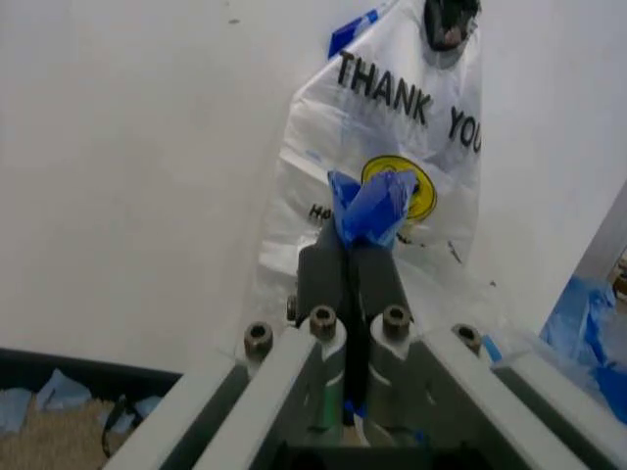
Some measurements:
The camera sees the point at <391, 124> at a depth of 40.2 centimetres.
Out of the point at <96, 394> and the point at <199, 50>, closest to the camera is the point at <199, 50>.
Measured from the camera, the point at <332, 329> is 8.4 centimetres away.
When the point at <190, 398> and the point at <125, 274> are compared by distance to the camera, the closer is the point at <190, 398>.
Looking through the camera, the point at <47, 80> is about 33.5 centimetres away.
